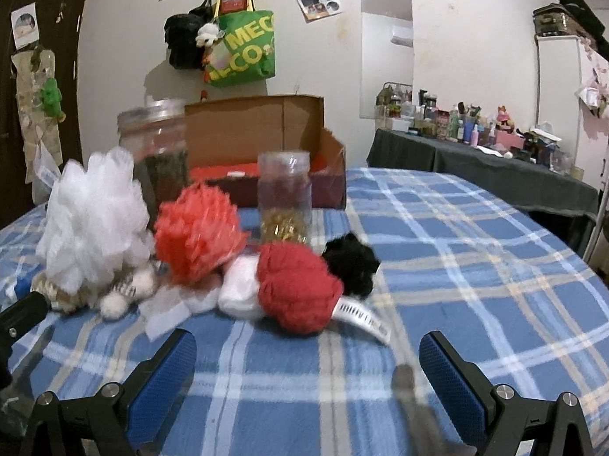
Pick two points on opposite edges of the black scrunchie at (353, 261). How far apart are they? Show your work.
True size ~ 4.0 cm
Opposite edges: (336, 238), (371, 291)
Size in the image = sqrt((371 - 336)**2 + (291 - 238)**2) = 64 px
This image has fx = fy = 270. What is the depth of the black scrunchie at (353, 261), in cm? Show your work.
Distance from the camera = focal length * true size / size in the image = 270 * 4.0 / 64 = 16.9 cm
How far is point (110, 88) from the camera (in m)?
1.07
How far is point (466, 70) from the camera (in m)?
1.10
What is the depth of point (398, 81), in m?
1.18
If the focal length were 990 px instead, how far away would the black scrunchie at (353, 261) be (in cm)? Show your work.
Distance from the camera = focal length * true size / size in the image = 990 * 4.0 / 64 = 61.9 cm
